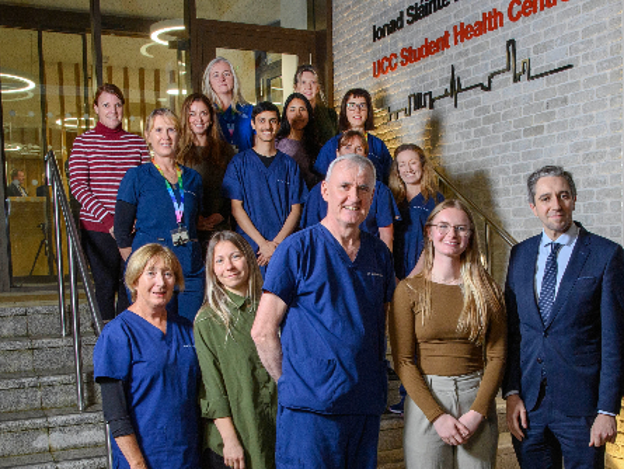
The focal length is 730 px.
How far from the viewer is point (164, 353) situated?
95.8 inches

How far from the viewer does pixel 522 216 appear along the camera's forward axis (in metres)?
4.88

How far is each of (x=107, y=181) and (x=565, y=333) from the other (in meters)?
2.58

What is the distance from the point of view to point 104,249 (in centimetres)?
395

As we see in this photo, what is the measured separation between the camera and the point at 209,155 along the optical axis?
13.5 ft

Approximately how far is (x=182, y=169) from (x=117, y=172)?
0.57m

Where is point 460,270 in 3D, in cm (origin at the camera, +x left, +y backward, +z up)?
(-50, -244, -12)

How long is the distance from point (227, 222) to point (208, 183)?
0.24 metres

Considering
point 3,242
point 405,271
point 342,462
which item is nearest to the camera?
point 342,462

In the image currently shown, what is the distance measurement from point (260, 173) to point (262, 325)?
181 centimetres

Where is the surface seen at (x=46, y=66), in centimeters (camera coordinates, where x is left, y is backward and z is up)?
(229, -680, 147)

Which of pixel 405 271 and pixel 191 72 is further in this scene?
pixel 191 72

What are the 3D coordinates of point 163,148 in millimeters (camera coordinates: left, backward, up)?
(677, -3517, 398)

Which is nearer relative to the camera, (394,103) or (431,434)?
(431,434)

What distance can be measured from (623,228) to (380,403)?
2430 mm

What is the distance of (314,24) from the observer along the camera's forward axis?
320 inches

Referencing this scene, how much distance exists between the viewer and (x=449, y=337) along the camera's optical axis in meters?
2.38

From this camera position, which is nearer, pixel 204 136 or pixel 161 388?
pixel 161 388

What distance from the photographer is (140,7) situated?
287 inches

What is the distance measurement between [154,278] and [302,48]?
5.95 metres

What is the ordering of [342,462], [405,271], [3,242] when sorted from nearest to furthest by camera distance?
1. [342,462]
2. [405,271]
3. [3,242]

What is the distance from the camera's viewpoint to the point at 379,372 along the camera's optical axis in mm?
2228

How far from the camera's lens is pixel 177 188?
352cm
